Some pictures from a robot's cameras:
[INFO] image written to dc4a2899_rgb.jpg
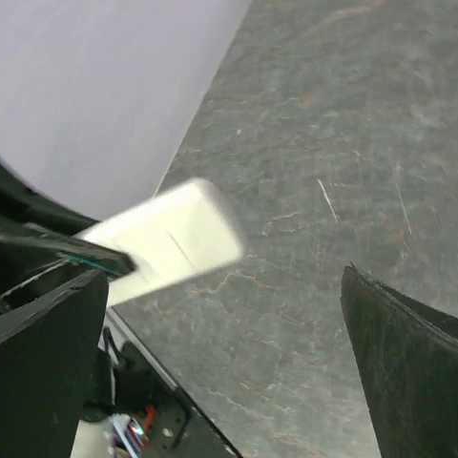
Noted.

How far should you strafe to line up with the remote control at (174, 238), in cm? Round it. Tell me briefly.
Should be 3 cm left.
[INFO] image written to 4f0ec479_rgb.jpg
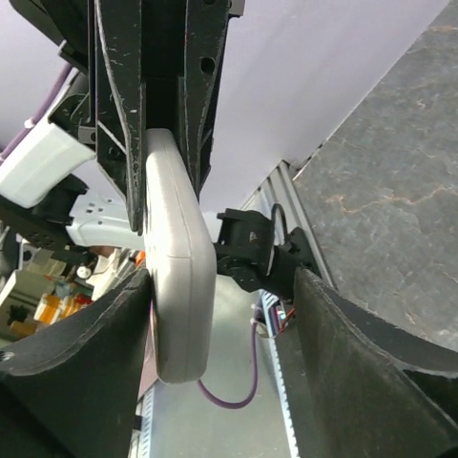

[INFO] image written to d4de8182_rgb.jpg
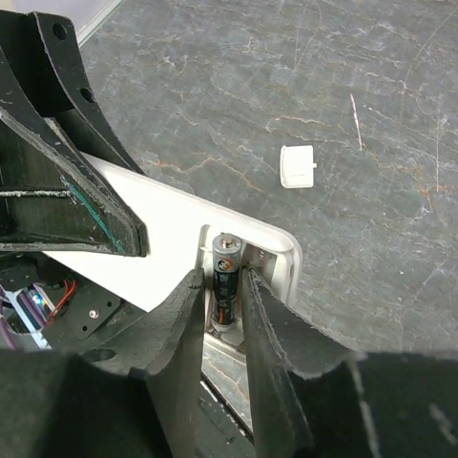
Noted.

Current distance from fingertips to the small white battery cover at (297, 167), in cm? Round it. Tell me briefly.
Looks like 33 cm.
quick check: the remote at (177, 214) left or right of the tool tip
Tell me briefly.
Left!
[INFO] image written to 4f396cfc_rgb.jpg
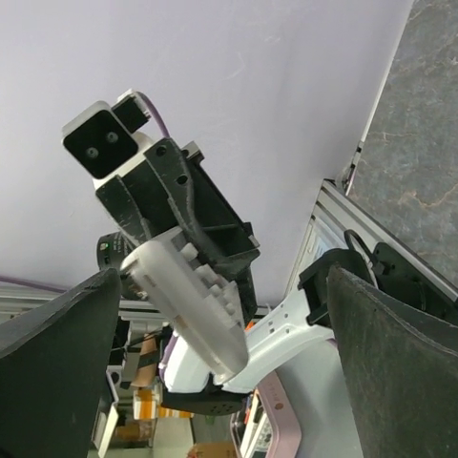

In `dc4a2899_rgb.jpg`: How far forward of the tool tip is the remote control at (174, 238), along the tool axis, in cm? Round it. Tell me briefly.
About 6 cm.
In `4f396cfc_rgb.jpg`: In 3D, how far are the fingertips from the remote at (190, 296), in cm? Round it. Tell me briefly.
About 2 cm straight-line.
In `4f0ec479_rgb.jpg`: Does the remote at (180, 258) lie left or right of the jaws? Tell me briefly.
From what I can see, left.
